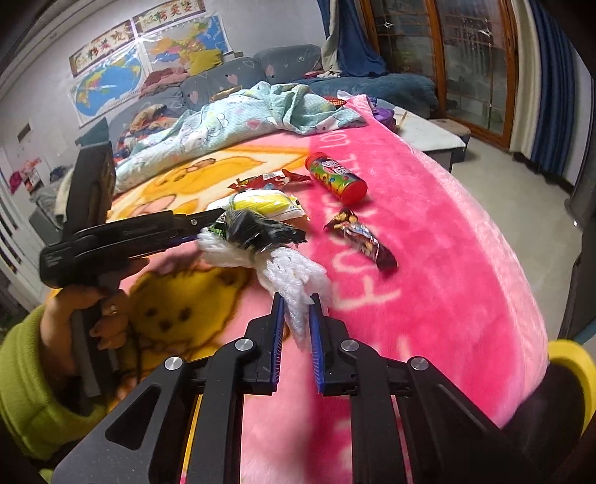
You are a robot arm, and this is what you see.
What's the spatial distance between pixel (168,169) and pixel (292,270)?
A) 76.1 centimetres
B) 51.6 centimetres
B
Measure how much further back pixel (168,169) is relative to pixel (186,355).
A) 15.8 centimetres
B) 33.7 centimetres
B
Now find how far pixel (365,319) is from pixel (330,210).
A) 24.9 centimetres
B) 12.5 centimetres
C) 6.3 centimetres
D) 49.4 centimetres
B
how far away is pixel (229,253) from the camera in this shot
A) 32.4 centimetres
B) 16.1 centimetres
B
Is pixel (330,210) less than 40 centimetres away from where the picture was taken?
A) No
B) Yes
B
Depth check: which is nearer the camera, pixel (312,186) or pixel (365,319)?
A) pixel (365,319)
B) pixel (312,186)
A
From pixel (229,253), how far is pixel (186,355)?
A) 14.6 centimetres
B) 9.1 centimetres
B
